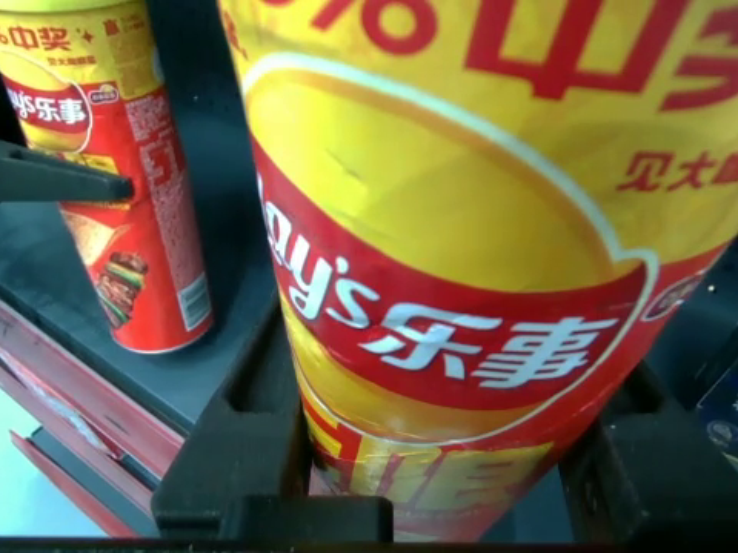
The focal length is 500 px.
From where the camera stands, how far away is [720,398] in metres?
0.275

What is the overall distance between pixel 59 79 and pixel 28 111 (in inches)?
0.95

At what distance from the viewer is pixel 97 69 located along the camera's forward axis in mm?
226

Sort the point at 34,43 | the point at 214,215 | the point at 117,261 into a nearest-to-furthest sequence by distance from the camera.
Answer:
the point at 34,43 → the point at 117,261 → the point at 214,215

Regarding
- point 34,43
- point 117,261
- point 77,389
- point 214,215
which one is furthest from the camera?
point 214,215

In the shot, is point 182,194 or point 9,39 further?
point 182,194

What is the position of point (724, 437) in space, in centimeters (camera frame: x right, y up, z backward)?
(21.3, -9.6, -28.8)

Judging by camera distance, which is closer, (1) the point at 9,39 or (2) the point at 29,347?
(1) the point at 9,39

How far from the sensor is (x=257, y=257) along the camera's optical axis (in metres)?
0.433

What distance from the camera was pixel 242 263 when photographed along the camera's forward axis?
0.428m

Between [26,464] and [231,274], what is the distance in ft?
3.791

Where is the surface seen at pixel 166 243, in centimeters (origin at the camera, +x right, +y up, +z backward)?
(-11.2, 1.8, -28.9)

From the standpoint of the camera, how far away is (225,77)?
56.7cm

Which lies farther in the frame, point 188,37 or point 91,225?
point 188,37

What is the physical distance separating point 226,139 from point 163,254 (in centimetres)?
31.6

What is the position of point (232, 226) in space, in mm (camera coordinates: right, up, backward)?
(-122, 44, -467)

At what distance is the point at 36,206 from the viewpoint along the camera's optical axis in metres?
0.503

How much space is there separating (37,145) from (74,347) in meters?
0.180

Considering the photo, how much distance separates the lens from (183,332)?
0.323m

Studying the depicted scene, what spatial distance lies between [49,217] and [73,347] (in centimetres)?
17.9

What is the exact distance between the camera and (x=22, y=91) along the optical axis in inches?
8.95

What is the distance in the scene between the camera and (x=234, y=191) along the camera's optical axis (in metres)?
0.505

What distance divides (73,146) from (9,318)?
21.3cm
